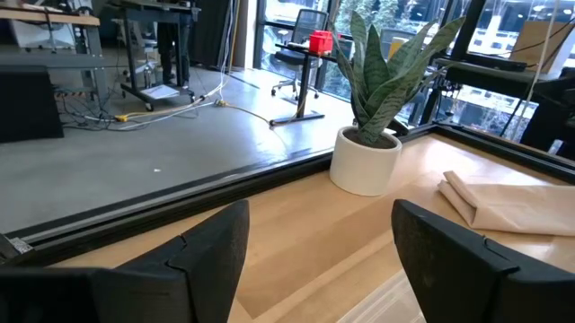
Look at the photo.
1. What distance separates point [207, 117] from the camera?
2948 mm
2. Quick one: depth of point [539, 36]?
944 mm
3. I'm trying to tell which is farther from the camera, point [218, 236] or point [31, 29].
point [31, 29]
